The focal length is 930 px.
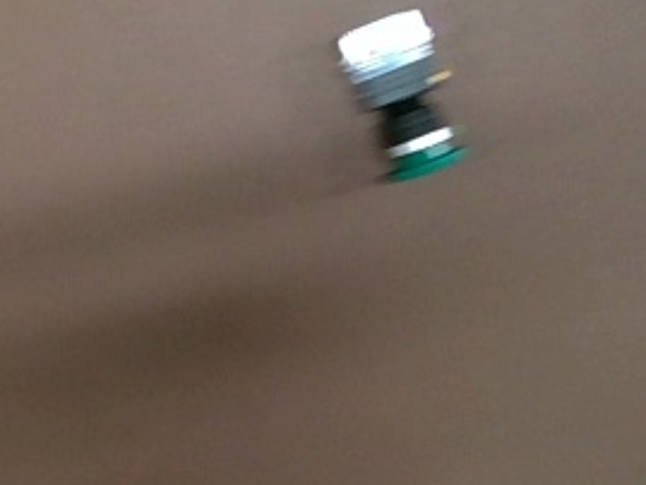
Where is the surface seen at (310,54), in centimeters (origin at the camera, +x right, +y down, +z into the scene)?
(-0.7, -9.6, 47.7)

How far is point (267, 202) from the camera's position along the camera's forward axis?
49.1cm

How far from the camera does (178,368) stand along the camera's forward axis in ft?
1.66

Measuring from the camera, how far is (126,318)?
49.9 centimetres

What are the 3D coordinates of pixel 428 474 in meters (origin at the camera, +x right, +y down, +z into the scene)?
(0.056, 0.127, 0.526)

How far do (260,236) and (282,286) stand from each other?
3.0 centimetres

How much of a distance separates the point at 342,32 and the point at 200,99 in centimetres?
7.9

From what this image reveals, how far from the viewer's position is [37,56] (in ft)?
1.54

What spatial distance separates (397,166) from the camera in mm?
471

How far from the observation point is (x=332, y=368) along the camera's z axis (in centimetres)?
51.1

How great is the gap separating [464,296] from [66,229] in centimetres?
21.4

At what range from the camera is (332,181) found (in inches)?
19.32

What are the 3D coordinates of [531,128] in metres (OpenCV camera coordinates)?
(0.103, -0.058, 0.491)

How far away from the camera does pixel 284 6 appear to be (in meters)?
0.47

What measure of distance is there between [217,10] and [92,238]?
0.449 feet

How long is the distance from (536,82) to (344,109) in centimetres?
9.5

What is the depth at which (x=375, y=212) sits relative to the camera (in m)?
0.49
